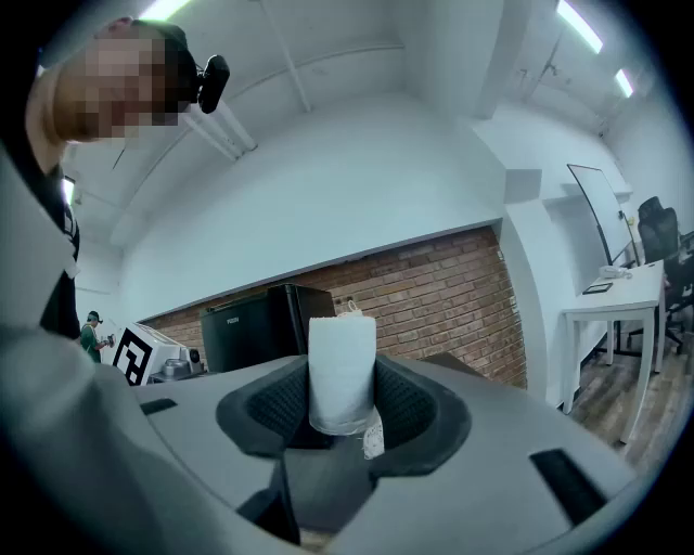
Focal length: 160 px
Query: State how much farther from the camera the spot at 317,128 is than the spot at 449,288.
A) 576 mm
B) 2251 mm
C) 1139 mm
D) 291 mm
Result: D
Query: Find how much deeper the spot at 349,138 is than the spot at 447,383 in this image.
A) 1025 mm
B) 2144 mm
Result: A
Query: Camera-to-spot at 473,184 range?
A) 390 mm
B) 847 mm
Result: B
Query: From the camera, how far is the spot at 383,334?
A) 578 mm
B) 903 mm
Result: B
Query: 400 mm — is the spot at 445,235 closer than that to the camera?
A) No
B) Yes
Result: A
